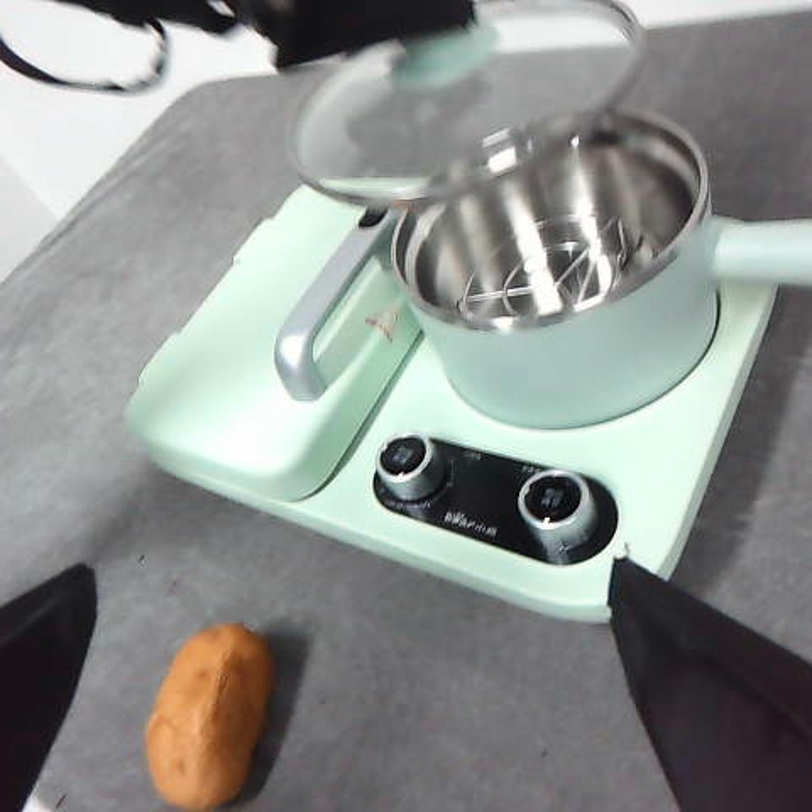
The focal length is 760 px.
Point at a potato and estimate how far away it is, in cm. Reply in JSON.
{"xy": [205, 728], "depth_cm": 39.1}
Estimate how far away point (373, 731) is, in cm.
40.1
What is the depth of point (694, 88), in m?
0.614
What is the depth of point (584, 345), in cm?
35.2
